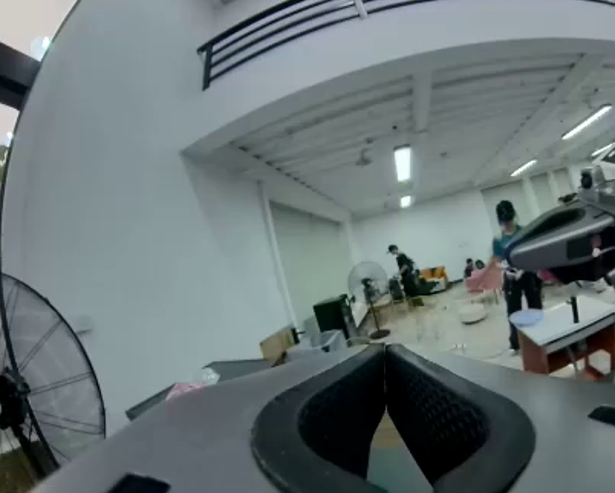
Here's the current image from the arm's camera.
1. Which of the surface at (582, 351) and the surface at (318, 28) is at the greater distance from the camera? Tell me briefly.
the surface at (318, 28)
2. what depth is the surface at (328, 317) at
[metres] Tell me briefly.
Depth: 3.21 meters.
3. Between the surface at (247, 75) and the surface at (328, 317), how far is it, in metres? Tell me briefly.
About 2.91 meters apart.
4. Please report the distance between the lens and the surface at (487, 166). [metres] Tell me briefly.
It's roughly 3.98 meters from the lens.
